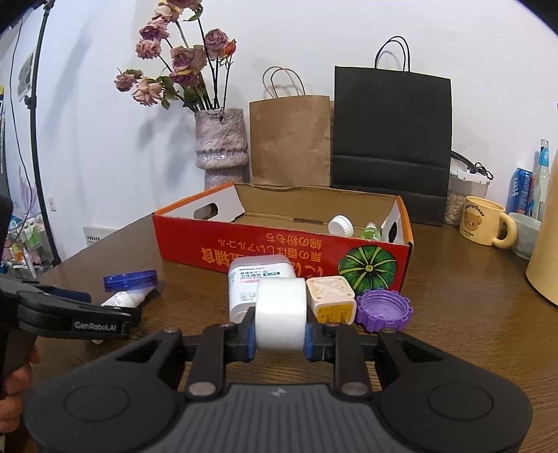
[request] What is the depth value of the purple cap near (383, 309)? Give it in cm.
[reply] about 21.7 cm
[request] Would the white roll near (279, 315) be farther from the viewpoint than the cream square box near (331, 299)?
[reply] no
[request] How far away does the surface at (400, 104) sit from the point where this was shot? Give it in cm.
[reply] about 41.7 cm
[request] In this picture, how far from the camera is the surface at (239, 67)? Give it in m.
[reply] about 0.568 m
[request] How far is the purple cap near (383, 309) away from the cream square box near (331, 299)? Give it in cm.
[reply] about 5.1 cm
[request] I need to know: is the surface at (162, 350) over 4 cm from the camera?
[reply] yes
